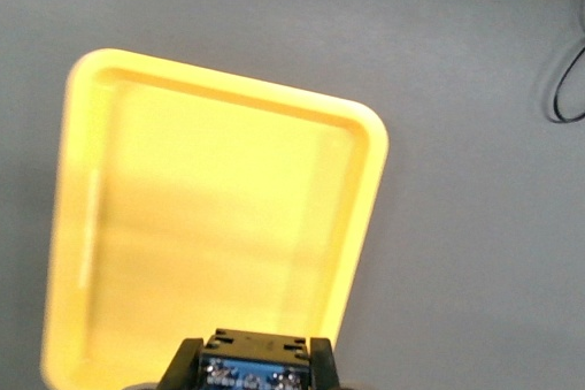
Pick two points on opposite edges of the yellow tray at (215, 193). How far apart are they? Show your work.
True span ≈ 26.9 cm
Edge pixels: (54, 216), (352, 279)
Apparent span = √((352 - 54)² + (279 - 216)²) = 305 px
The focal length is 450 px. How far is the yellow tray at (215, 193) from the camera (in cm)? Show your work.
Depth = focal length · true span / apparent span = 450 · 26.9 / 305 = 39.7 cm
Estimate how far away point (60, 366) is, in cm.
42.8
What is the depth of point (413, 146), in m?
0.397
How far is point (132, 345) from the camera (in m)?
0.448
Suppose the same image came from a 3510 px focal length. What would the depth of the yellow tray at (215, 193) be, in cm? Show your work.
Depth = focal length · true span / apparent span = 3510 · 26.9 / 305 = 309.6 cm
